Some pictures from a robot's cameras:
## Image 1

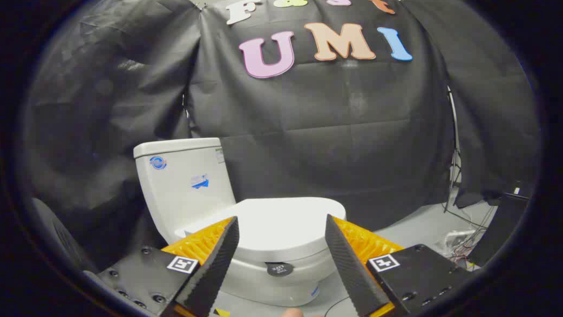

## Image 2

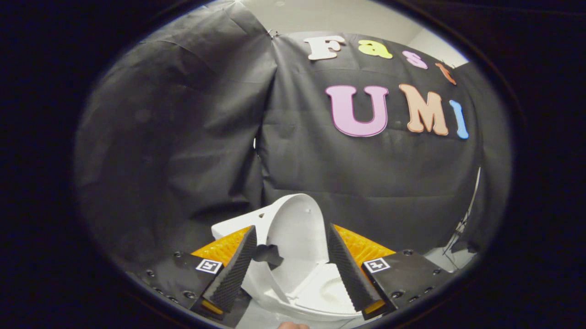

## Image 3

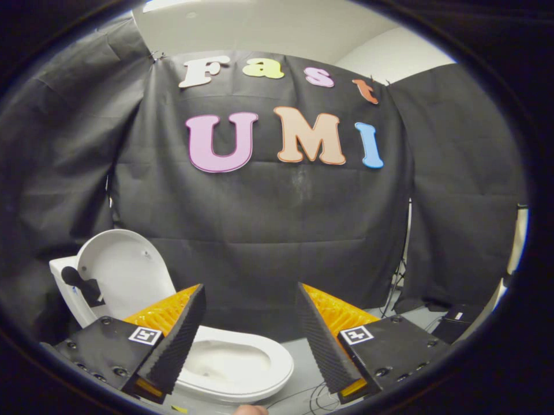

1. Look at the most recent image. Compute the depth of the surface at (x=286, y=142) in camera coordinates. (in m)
about 0.722 m
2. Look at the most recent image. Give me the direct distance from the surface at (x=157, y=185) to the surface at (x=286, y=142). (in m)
about 0.559 m
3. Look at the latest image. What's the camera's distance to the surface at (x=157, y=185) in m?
about 0.647 m
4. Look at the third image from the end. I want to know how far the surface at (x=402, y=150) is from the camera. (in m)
about 0.700 m
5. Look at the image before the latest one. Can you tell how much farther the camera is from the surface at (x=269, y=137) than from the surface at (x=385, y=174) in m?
about 0.101 m
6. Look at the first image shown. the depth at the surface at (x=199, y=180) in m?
about 0.562 m
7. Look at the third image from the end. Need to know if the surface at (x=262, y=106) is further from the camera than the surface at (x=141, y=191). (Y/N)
Y
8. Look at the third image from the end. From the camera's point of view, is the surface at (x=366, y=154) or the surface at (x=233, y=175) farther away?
the surface at (x=233, y=175)
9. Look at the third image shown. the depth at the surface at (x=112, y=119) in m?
about 0.469 m
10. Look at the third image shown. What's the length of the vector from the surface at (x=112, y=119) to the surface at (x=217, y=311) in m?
about 1.068 m
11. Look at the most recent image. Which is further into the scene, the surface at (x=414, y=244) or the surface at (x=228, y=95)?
the surface at (x=414, y=244)
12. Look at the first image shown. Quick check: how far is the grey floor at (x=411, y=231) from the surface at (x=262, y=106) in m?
about 1.052 m
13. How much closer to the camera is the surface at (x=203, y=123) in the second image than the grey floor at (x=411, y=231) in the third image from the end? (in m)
0.258 m
